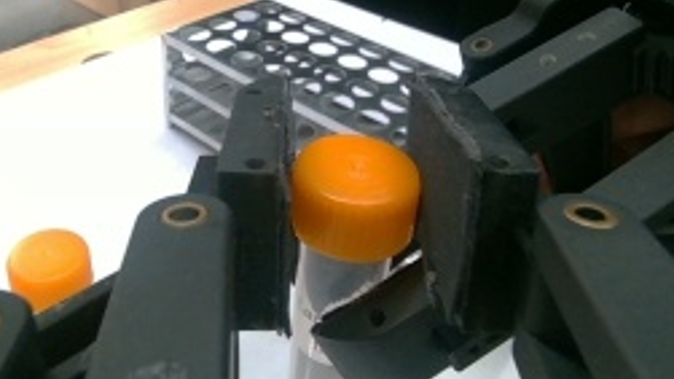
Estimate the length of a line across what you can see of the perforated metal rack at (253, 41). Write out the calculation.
Real size ≈ 17.6 cm
Opposite edges: (168, 77), (436, 69)
Size in the image = √((436 - 168)² + (77 - 69)²) = 268 px
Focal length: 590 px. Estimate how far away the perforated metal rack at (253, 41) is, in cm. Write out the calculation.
Distance from the camera = focal length · real size / size in the image = 590 · 17.6 / 268 = 38.7 cm
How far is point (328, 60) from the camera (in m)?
0.36
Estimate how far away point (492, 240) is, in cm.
7.9
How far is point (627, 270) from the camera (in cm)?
6.2
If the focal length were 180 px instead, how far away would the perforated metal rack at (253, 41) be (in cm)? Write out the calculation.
Distance from the camera = focal length · real size / size in the image = 180 · 17.6 / 268 = 11.8 cm
